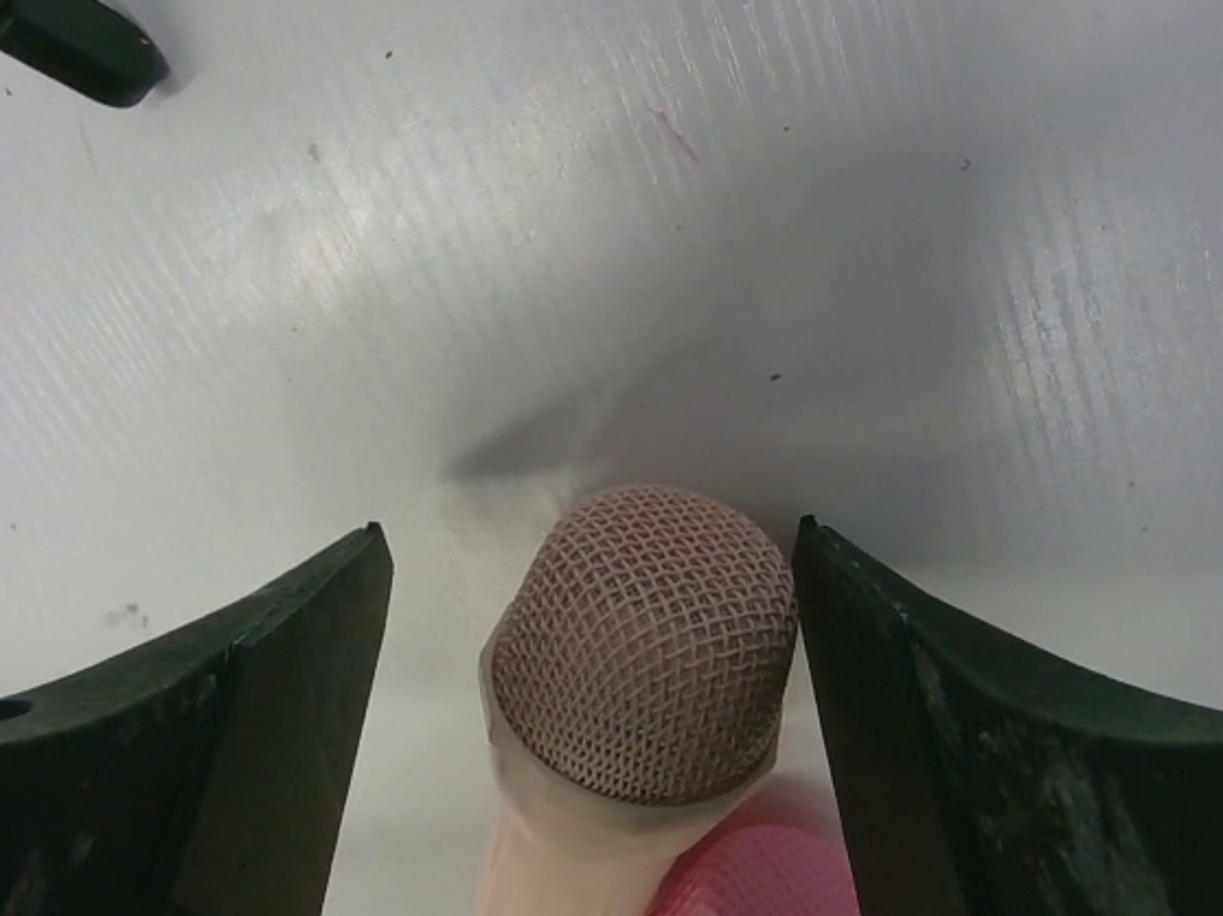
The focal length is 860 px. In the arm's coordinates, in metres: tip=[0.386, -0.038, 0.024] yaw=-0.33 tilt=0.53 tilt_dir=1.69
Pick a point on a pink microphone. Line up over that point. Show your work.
Pink microphone: pixel (636, 658)
Going straight down, the gripper lands at: (591, 548)
Error right in the picture ~ 0.016 m
Error up in the picture ~ 0.005 m, ignoring height (the point only appears below the landing spot because of the viewpoint)
Picture right, in the arm's axes = (cos(yaw), sin(yaw)) = (cos(-0.33), sin(-0.33)) = (0.946, -0.324)
Picture up, in the arm's axes = (-sin(yaw), cos(yaw)) = (0.324, 0.946)
Move = error right * picture right + error up * picture up = 0.016 * (0.946, -0.324) + 0.005 * (0.324, 0.946) = (0.017, 0.000) m
New position = tip + move = (0.386, -0.038) + (0.017, 0.000) = (0.403, -0.038) m
Distance to move = sqrt(0.017**2 + 0.000**2) = 0.017 m
Lined up before moving (within 0.02 m)? 0.017 < 0.02, so yes
